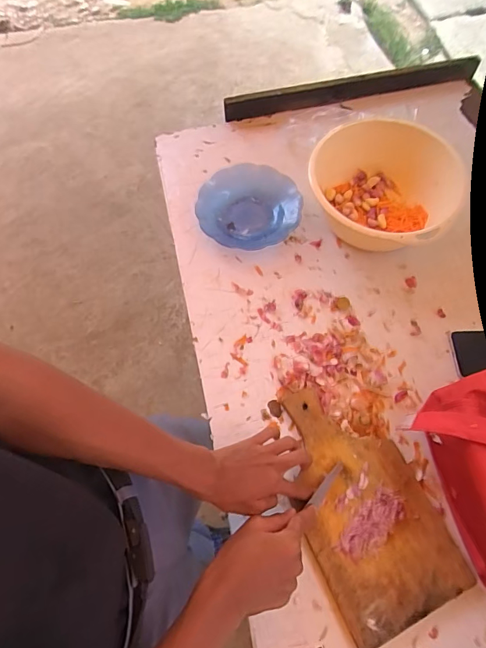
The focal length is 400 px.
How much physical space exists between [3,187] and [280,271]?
1690 mm

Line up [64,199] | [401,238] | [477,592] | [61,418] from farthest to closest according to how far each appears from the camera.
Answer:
[64,199], [401,238], [477,592], [61,418]

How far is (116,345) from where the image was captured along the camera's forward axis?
1.472 meters

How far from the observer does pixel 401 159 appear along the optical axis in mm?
714

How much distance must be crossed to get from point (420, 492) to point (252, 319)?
336 mm

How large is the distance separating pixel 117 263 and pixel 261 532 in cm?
137.6

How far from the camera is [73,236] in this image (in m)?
1.696

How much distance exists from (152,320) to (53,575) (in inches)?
50.04

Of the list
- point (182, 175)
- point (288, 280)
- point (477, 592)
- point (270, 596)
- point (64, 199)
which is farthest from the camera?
point (64, 199)

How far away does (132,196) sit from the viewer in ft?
5.830

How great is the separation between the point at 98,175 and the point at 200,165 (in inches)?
48.86

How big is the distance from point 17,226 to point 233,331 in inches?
59.15

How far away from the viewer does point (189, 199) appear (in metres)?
0.739

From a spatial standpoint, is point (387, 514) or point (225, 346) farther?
point (225, 346)

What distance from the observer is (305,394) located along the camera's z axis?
1.912 ft

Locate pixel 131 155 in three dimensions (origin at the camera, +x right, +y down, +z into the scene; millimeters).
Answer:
(-514, -777, 1858)

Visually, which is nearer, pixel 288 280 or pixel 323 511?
pixel 323 511

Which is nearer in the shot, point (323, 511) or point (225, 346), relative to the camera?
point (323, 511)

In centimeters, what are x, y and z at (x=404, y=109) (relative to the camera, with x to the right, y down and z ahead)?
(32.4, -43.0, 80.5)

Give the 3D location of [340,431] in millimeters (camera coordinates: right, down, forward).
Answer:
(135, 150, 559)

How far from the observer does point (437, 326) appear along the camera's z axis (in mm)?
636

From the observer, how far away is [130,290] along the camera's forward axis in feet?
5.115

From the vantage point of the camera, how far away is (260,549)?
41.3 cm
